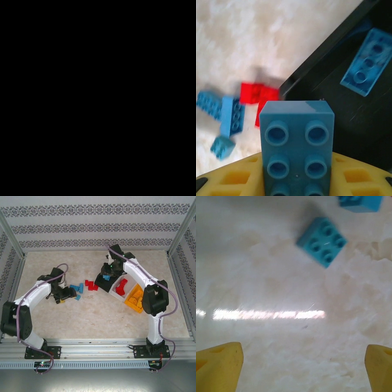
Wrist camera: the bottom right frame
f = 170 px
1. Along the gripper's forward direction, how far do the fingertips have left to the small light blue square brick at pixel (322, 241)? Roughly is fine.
~8 centimeters
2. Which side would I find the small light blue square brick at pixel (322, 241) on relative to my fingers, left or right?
right
